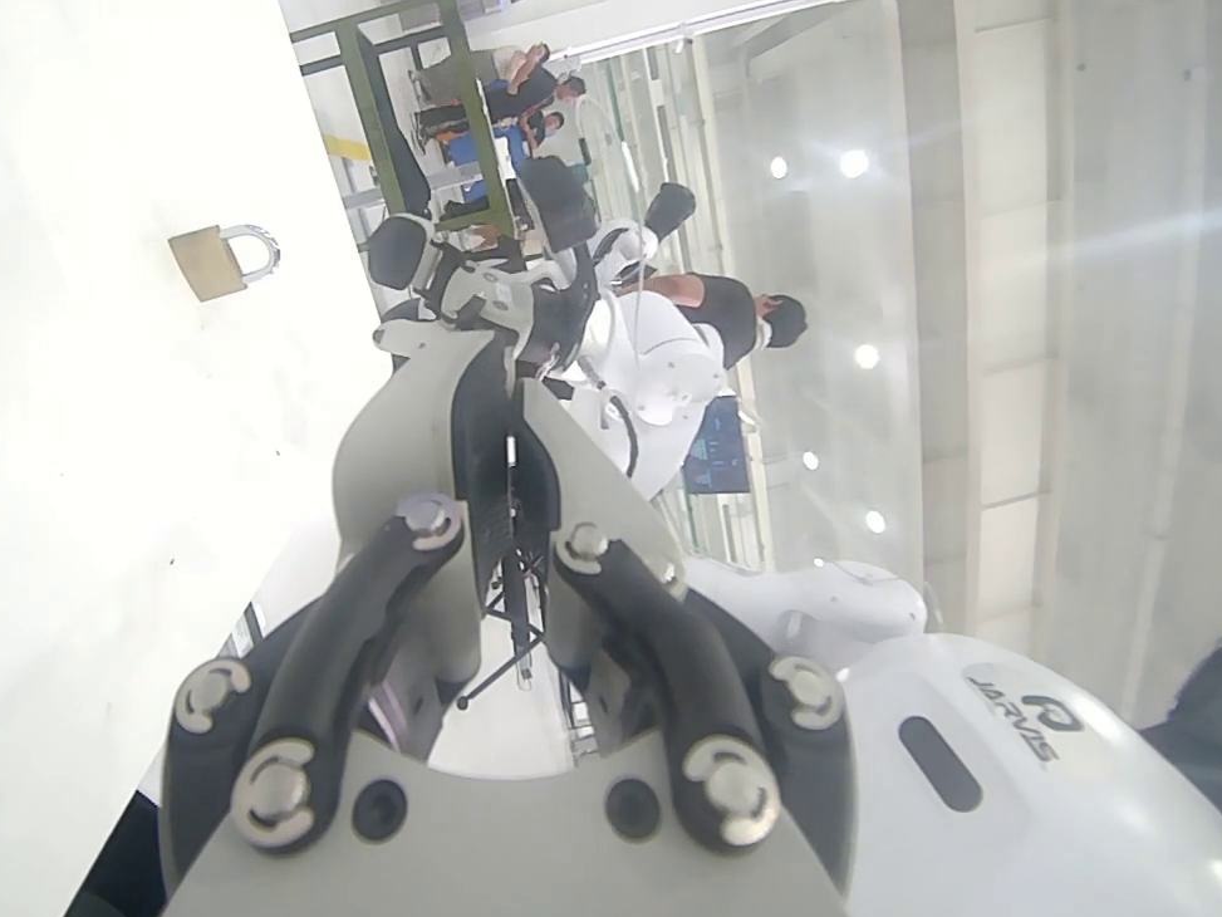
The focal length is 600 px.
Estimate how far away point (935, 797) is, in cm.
35.1
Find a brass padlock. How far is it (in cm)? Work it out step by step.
Location: (205, 258)
Edge pixels: (218, 227), (237, 292)
Span in the image = sqrt((237 - 218)^2 + (292 - 227)^2) = 68 px
True span: about 4.2 cm
Depth = focal length * true span / span in the image = 600 * 4.2 / 68 = 37.1 cm
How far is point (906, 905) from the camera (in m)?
0.310
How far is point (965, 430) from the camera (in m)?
3.818
